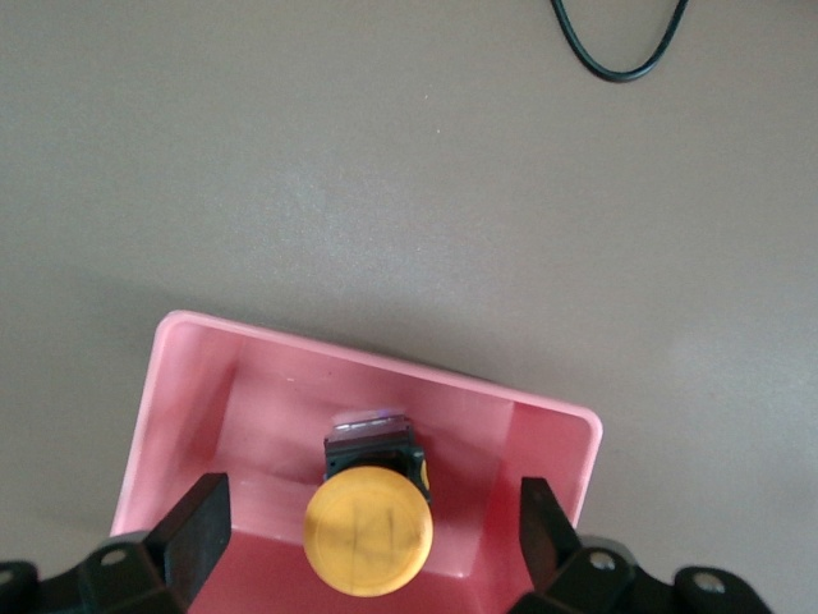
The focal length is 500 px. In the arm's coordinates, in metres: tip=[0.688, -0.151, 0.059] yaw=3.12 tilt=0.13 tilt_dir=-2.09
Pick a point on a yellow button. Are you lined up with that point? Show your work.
Yellow button: pixel (367, 527)
Going straight down, the gripper lands at: (379, 489)
Gap right in the picture ≈ -0.004 m
Gap up in the picture ≈ -0.004 m
Picture right, in the arm's axes = (cos(yaw), sin(yaw)) = (cos(3.12), sin(3.12)) = (-1.000, 0.022)
Picture up, in the arm's axes = (-sin(yaw), cos(yaw)) = (-0.022, -1.000)
Move = gap right × picture right + gap up × picture up = -0.004 × (-1.000, 0.022) + (-0.004) × (-0.022, -1.000) = (0.004, 0.004) m
New position = tip + move = (0.688, -0.151) + (0.004, 0.004) = (0.692, -0.147) m
Length of the move = √(0.004² + 0.004²) = 0.006 m
Lined up (within 0.02 m)? 0.006 < 0.02, so yes
